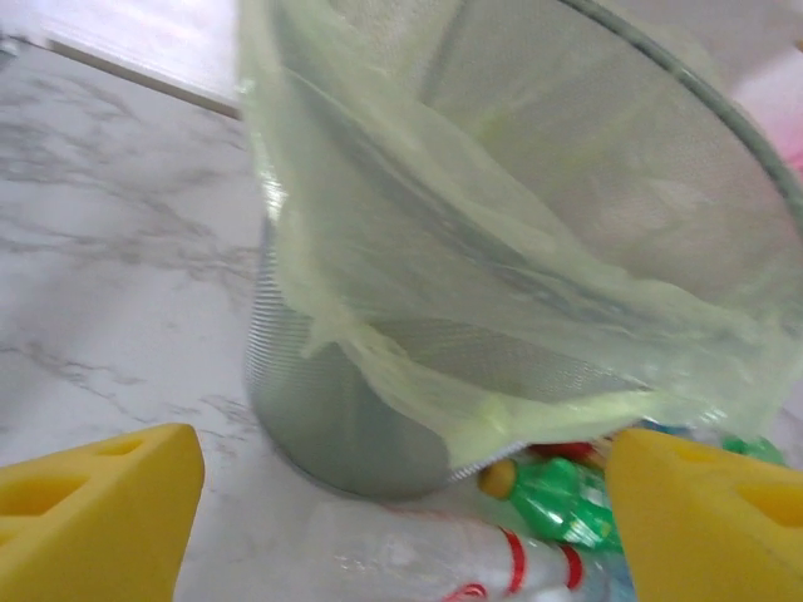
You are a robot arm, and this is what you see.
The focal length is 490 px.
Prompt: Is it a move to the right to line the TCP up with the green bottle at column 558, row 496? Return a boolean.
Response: true

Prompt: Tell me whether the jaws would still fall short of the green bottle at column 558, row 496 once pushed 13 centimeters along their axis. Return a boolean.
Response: true

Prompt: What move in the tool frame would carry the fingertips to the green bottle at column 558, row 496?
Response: 11.3 centimeters to the right; 23.1 centimeters down; 17.5 centimeters forward

